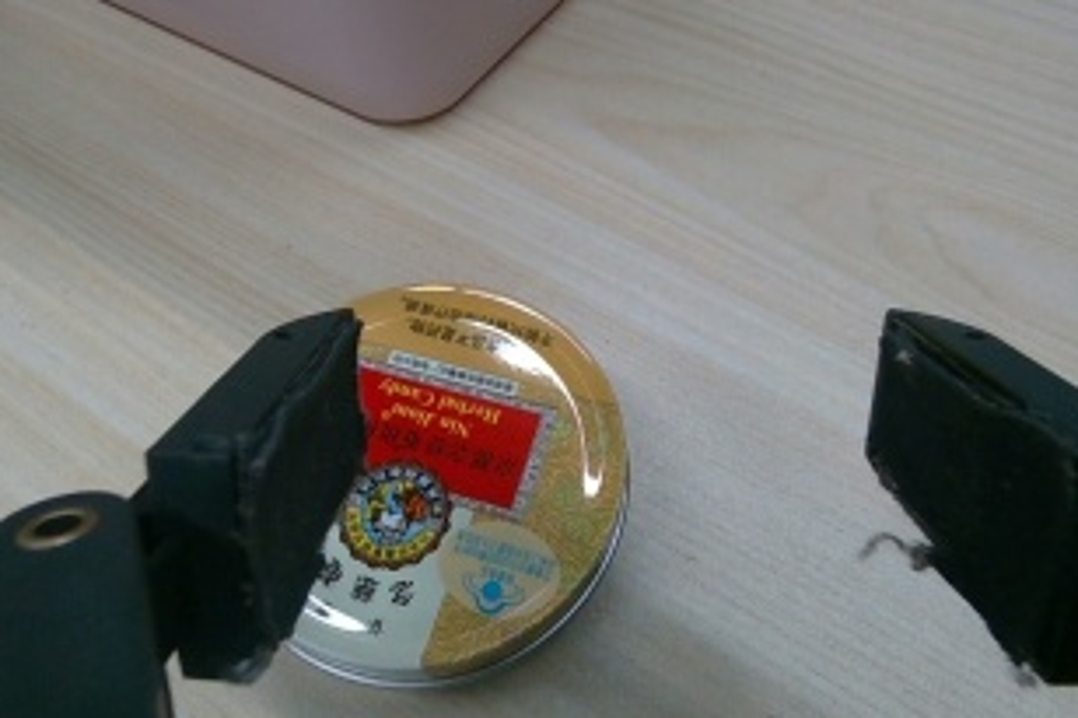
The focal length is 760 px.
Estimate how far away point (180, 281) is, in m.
0.177
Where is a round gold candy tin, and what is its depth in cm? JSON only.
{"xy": [474, 534], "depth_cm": 12.0}
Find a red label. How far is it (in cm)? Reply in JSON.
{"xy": [453, 432], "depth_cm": 12.9}
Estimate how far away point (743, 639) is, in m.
0.134
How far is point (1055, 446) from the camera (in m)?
0.066
